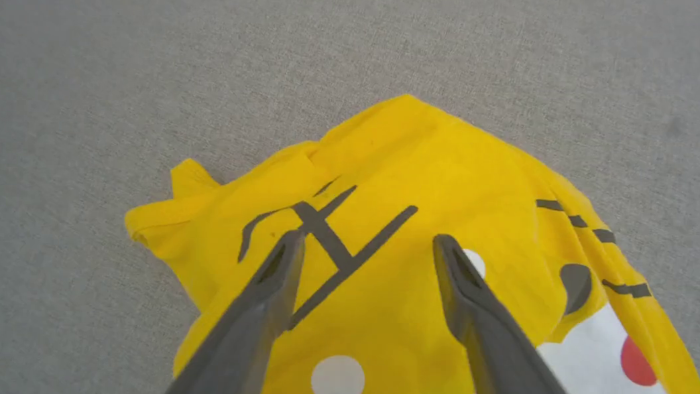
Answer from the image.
[request] Could you estimate how far the spot at pixel (634, 184) is from the camera? I need it in millimeters. No need to be exact. Tell me briefly.
[reply] 172 mm or so.
[request] Could you estimate how far the spot at pixel (46, 145) is from the camera? I need it in millimeters. No need to be exact. Tell me briefly.
[reply] 200 mm or so.
[request] Could you estimate how far the spot at pixel (459, 182) is from the camera? I need it in millimeters. No need to be exact. Tell me briefly.
[reply] 121 mm or so.
[request] Could you estimate how far the spot at pixel (217, 231) is from the camera? I need it in millimeters. No need to be exact. Tell me briefly.
[reply] 128 mm or so.
[request] Could you estimate how far the spot at pixel (432, 137) is from the camera? I need it in millimeters. No need to be exact. Tell me briefly.
[reply] 128 mm or so.
[request] Could you estimate how far the spot at pixel (675, 44) is from the camera? I need it in millimeters. No need to be exact. Tell me briefly.
[reply] 204 mm or so.
[request] Distance of the spot at pixel (46, 145) relative to the spot at pixel (634, 184)? I need it in millimeters. No need to be exact. Tell me briefly.
[reply] Roughly 346 mm in a straight line.
